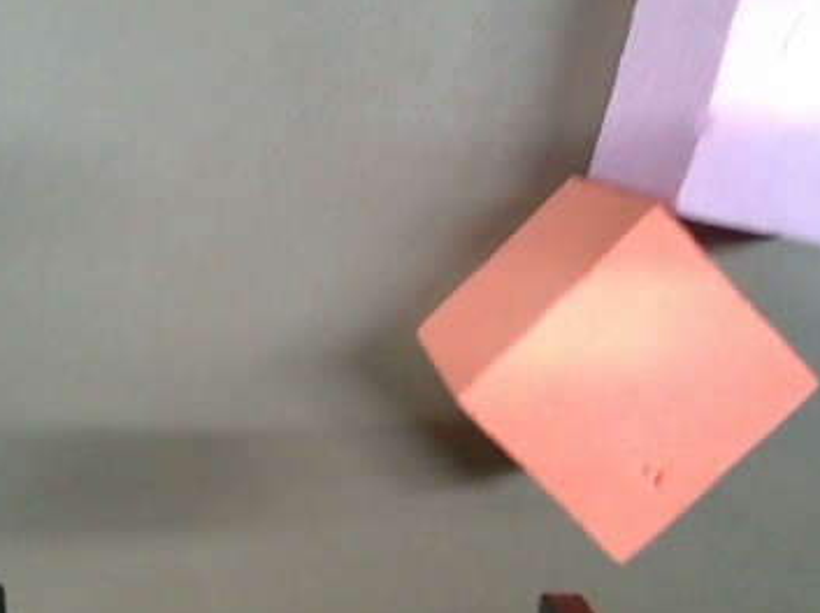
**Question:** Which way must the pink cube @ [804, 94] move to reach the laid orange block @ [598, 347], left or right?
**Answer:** Left.

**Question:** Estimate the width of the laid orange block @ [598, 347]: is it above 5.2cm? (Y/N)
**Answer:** Y.

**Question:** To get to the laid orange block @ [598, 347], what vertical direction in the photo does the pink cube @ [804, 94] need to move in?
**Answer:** Down.

